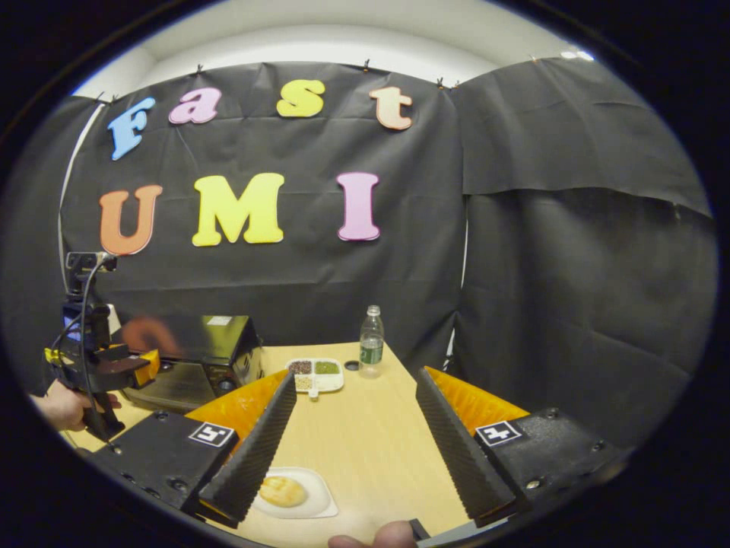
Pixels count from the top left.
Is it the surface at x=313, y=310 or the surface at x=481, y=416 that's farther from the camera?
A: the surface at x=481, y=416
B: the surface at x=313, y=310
B
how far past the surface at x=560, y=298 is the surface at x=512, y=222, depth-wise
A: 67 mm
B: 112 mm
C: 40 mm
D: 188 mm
D
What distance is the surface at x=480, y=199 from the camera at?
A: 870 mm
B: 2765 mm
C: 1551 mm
A
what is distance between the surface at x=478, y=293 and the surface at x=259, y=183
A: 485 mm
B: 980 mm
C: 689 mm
B
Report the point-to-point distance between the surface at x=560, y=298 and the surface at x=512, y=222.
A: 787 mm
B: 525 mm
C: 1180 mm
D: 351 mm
D
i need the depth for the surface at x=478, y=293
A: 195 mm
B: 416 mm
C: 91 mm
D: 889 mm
D
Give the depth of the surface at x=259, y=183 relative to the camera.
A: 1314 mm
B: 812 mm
B
